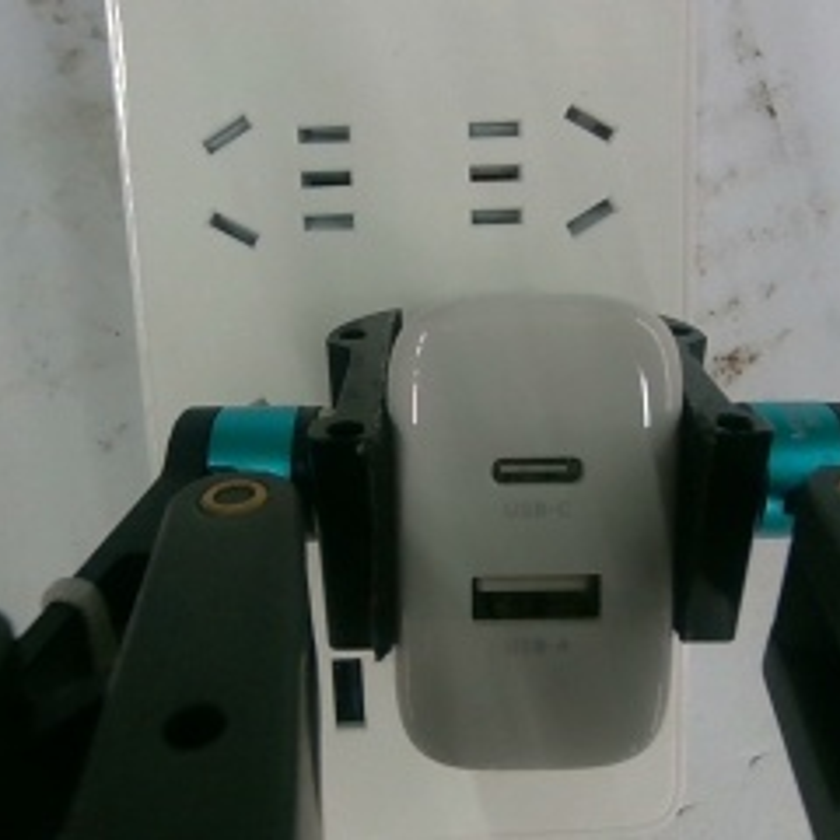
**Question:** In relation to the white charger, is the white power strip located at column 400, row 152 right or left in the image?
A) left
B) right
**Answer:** A

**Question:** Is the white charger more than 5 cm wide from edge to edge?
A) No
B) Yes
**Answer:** A

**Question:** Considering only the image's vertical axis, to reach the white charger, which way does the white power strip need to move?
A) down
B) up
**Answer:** A

